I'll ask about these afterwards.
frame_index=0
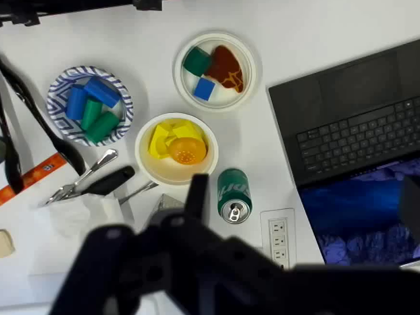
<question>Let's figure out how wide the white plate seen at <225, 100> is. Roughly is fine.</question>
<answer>0.16 meters</answer>
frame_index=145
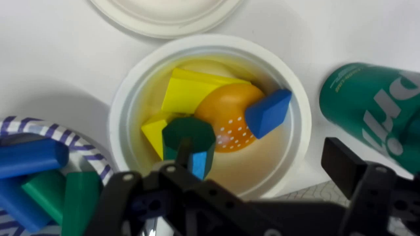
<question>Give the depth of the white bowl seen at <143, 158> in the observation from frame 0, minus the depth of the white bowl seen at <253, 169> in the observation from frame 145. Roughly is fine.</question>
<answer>0.45 meters</answer>
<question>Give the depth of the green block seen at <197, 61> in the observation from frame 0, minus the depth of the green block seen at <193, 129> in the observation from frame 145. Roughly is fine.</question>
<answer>0.46 meters</answer>
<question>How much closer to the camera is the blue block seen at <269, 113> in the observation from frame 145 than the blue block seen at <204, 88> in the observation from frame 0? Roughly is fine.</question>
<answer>0.49 meters</answer>
